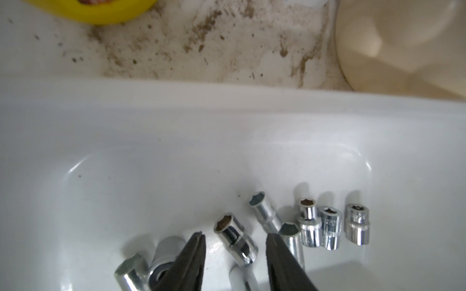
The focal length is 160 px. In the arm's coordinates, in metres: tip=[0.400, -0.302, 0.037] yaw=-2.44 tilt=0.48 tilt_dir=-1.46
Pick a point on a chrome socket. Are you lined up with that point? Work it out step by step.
Chrome socket: pixel (235, 240)
Spot straight below the gripper: (231, 233)
Offset right in the picture ~ 0.002 m
Offset up in the picture ~ -0.006 m
Picture right, in the arm's axes = (cos(yaw), sin(yaw)) = (cos(-2.44), sin(-2.44)) = (-0.764, -0.645)
Picture up, in the arm's axes = (-sin(yaw), cos(yaw)) = (0.645, -0.764)
Move = offset right * picture right + offset up * picture up = 0.002 * (-0.764, -0.645) + (-0.006) * (0.645, -0.764) = (-0.005, 0.003) m
New position = tip + move = (0.400, -0.302) + (-0.005, 0.003) = (0.395, -0.299) m
Length of the move = sqrt((-0.005)**2 + 0.003**2) = 0.006 m
Lined up (within 0.02 m)? 0.006 < 0.02, so yes
